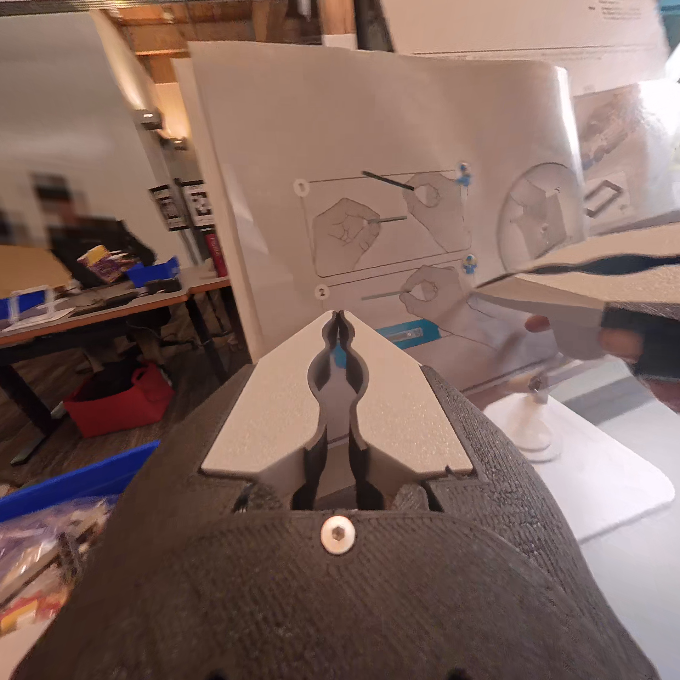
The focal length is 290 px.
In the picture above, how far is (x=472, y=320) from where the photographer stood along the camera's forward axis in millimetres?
186

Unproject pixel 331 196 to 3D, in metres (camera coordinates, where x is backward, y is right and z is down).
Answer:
(-0.147, -0.004, -0.074)

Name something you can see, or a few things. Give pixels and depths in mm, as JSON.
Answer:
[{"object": "blue bin", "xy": [81, 478], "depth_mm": 286}, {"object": "white stand", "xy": [530, 423], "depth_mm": 362}, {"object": "white instruction booklet page", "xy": [368, 129], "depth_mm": 149}]

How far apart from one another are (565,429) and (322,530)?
0.423 metres

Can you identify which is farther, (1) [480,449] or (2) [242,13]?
(2) [242,13]

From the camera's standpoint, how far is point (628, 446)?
32.7 centimetres

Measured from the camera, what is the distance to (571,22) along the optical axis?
23.1cm

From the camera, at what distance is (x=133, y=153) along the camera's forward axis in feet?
10.833

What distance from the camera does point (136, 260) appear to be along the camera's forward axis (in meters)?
1.867

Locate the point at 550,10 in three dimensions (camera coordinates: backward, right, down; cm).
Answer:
(-22.5, 16.6, -26.0)

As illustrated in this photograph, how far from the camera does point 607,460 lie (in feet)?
1.024

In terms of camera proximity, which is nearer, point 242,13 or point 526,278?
point 526,278

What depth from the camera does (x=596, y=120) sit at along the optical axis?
0.730 ft

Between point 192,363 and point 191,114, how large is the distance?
238.9 centimetres

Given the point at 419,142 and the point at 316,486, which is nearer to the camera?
the point at 419,142

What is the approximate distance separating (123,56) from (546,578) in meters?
5.618

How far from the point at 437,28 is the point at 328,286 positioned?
8.09 inches

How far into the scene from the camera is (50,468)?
145.8 centimetres
